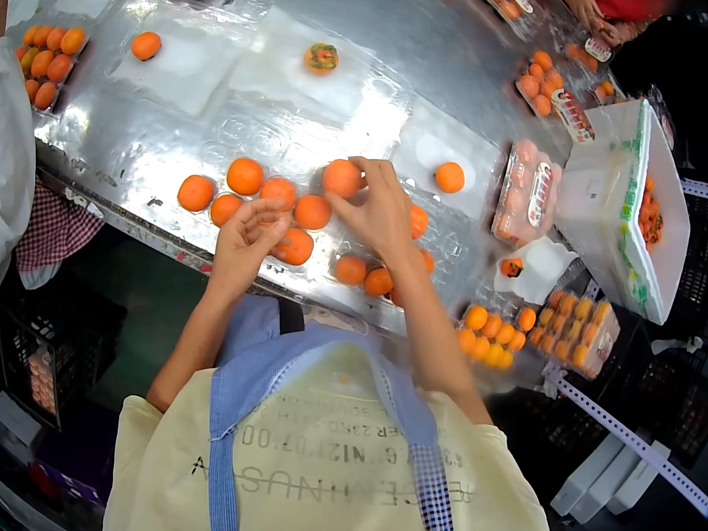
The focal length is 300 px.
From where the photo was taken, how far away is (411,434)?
0.21 meters

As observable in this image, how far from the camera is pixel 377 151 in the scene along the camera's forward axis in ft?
1.46

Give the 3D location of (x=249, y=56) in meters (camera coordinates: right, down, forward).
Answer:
(-0.147, -0.305, 0.337)

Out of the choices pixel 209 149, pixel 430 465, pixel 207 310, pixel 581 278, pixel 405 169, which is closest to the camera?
pixel 430 465

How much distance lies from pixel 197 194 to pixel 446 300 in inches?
17.98

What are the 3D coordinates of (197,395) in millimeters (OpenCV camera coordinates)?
(-146, 126, 236)

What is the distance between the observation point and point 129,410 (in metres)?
0.22

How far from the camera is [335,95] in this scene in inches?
15.55

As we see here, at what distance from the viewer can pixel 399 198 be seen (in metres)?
0.34

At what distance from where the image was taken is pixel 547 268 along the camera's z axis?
1.840 feet

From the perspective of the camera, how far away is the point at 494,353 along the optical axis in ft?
1.88

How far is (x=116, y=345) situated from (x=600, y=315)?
1867 millimetres

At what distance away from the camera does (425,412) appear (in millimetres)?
242

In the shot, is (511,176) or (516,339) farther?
(516,339)

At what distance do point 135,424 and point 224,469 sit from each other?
15.0cm

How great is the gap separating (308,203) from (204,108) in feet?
0.70

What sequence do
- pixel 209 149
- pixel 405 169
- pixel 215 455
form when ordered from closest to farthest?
pixel 215 455 → pixel 209 149 → pixel 405 169

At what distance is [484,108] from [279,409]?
0.58 metres

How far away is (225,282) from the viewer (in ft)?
0.94

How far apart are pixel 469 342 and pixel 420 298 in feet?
0.89

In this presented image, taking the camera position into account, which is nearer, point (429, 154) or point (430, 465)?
point (430, 465)

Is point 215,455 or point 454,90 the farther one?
point 454,90

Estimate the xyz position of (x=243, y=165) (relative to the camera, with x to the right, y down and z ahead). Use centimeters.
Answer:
(-14.6, -13.2, 36.0)
